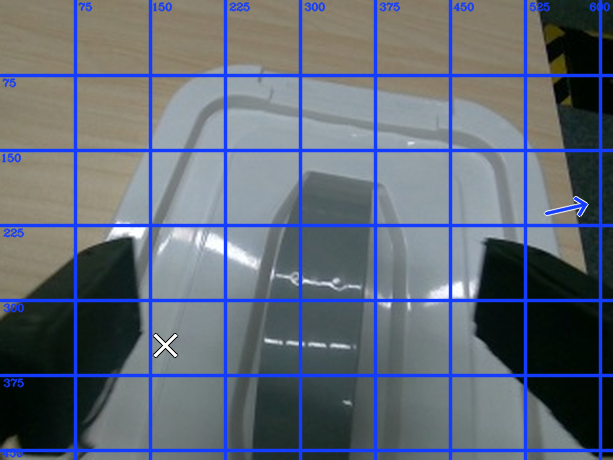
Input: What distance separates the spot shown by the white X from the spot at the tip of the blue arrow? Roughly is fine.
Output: Approximately 111 cm.
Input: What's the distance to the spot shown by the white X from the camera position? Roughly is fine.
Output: Approximately 14 cm.
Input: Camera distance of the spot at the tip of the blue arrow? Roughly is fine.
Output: Approximately 101 cm.
